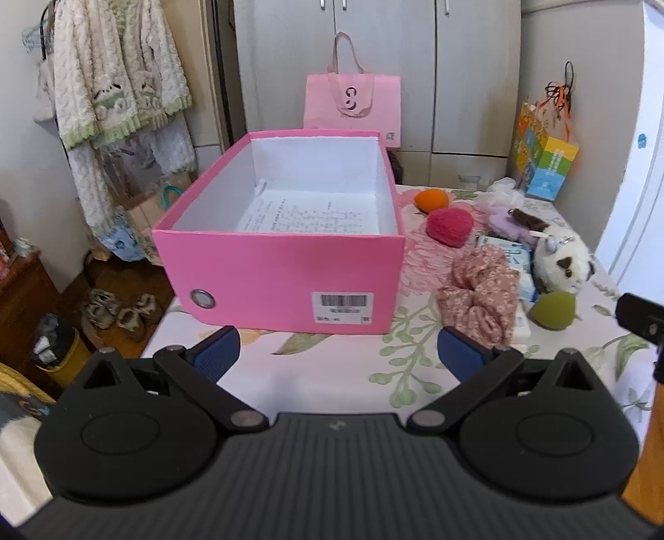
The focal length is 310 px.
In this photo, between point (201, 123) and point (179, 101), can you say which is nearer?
point (179, 101)

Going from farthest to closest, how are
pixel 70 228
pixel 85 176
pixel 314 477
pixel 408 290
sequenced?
1. pixel 70 228
2. pixel 85 176
3. pixel 408 290
4. pixel 314 477

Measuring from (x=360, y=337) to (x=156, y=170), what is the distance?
1403 millimetres

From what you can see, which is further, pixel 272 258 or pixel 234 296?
pixel 234 296

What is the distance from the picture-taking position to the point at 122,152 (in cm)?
117.5

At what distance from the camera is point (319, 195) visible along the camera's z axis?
485 mm

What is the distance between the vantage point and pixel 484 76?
2.949 feet

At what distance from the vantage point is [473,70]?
35.14 inches

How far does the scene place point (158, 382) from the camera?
81mm

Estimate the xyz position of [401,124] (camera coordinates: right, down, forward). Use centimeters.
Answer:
(24.1, -48.2, 104.6)

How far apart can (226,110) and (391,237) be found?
2.749 feet

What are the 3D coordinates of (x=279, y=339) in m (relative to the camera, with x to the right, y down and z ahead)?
(-0.051, 0.076, 0.274)

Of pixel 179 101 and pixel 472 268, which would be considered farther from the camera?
pixel 179 101

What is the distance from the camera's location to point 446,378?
0.761ft

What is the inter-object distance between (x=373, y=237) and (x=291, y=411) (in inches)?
5.66

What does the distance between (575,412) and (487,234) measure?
0.397 metres

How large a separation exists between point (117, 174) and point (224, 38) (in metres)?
0.878

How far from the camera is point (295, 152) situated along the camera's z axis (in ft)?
1.498

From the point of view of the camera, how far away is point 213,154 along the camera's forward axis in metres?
1.245

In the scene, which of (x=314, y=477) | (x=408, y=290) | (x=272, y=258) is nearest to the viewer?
(x=314, y=477)

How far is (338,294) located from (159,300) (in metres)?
1.225

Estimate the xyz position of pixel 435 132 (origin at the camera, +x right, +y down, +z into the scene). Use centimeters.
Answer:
(37.5, -46.4, 105.5)

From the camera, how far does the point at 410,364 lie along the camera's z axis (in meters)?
0.248
